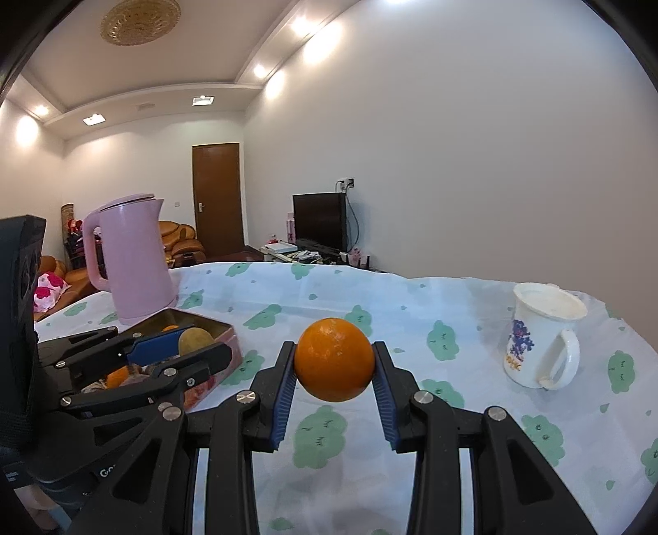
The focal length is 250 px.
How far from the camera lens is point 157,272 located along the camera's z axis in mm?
381

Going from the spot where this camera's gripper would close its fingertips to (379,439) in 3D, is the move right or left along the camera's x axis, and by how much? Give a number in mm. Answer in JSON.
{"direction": "right", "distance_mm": 37}

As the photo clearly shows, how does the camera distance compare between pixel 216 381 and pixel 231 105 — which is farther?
pixel 231 105

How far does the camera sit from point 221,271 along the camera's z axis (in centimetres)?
46.5

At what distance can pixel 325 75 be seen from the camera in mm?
1711

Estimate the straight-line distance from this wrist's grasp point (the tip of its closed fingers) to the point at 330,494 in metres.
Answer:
0.108

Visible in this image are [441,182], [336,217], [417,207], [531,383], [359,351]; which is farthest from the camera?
[336,217]

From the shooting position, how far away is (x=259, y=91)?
293.6 centimetres

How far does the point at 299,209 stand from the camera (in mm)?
2209

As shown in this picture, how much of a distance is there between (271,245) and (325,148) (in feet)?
3.602

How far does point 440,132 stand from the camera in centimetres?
109.9

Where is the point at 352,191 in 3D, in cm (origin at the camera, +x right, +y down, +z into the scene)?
(15.1, -69.2, 179.9)

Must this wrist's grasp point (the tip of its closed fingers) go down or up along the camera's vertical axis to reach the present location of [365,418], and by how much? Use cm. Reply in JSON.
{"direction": "down", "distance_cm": 8.3}

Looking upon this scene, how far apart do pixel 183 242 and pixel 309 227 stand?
7.283 ft

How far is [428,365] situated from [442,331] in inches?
2.86

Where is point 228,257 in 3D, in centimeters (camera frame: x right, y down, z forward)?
(-173.8, -44.0, 394.5)

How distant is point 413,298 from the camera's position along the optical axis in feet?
1.154

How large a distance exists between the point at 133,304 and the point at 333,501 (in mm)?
434

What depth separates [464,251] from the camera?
1178 mm

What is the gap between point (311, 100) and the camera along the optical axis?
1957mm

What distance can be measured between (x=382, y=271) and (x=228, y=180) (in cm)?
347.8

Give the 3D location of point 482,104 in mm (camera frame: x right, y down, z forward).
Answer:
(736, -882, 841)

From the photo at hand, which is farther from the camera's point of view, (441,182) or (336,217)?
(336,217)

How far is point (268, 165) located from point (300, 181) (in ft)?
3.053

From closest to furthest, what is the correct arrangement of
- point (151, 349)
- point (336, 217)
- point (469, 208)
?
point (151, 349)
point (469, 208)
point (336, 217)

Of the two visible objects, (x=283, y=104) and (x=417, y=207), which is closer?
(x=417, y=207)

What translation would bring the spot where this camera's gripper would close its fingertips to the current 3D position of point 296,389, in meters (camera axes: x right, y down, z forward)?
(-0.037, 0.071, 0.110)
